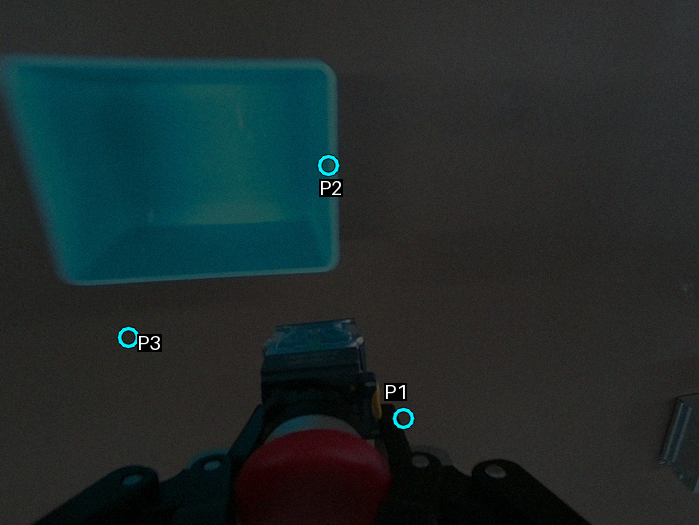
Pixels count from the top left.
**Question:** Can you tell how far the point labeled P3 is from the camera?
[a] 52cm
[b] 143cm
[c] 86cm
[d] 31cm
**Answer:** d

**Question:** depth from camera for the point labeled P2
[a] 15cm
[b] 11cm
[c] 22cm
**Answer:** c

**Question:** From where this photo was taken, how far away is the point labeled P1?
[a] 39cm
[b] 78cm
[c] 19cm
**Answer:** a

